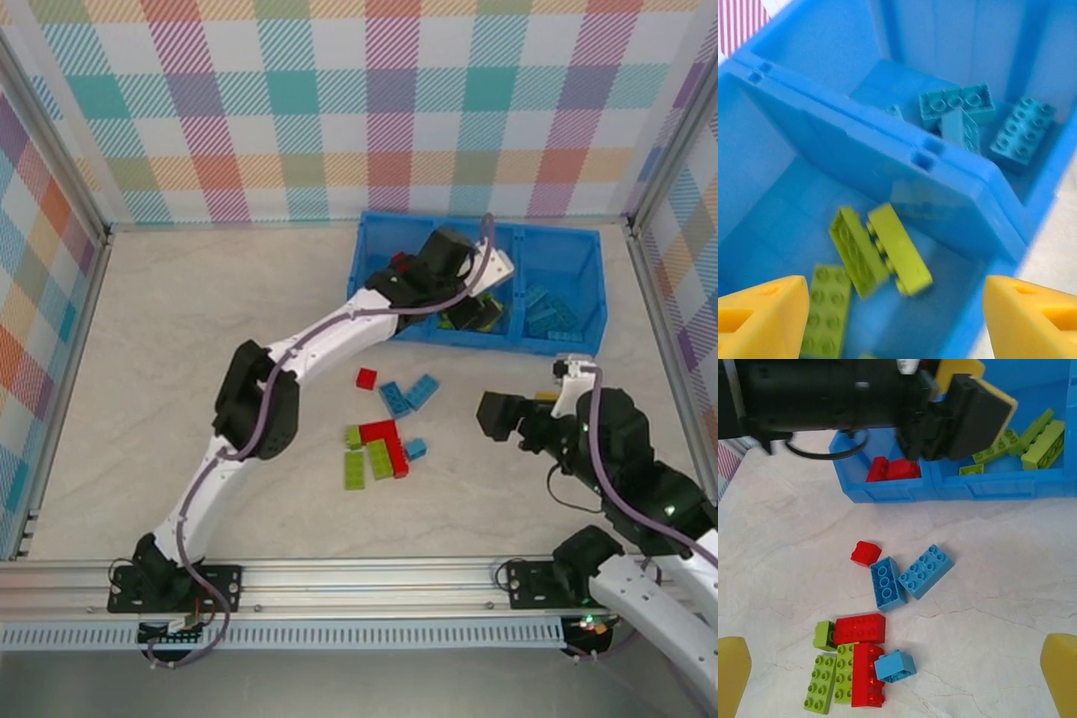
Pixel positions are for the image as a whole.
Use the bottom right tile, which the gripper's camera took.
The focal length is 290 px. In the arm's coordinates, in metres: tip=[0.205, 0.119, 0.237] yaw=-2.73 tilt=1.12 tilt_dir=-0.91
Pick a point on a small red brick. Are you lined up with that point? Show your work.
Small red brick: pixel (865, 552)
Where the gripper would land, going straight down: (1009, 706)
Offset right in the picture ≈ -0.148 m
Offset up in the picture ≈ 0.194 m
Picture right, in the arm's axes = (cos(yaw), sin(yaw)) = (cos(-2.73), sin(-2.73)) = (-0.916, -0.400)
Picture up, in the arm's axes = (-sin(yaw), cos(yaw)) = (0.400, -0.916)
Move = offset right × picture right + offset up × picture up = -0.148 × (-0.916, -0.400) + 0.194 × (0.400, -0.916) = (0.213, -0.119) m
Target = tip + move = (0.205, 0.119) + (0.213, -0.119) = (0.418, 0.000) m
Length of the move = √(0.213² + (-0.119)²) = 0.244 m
Lined up (within 0.02 m)? 0.244 ≥ 0.02, so no
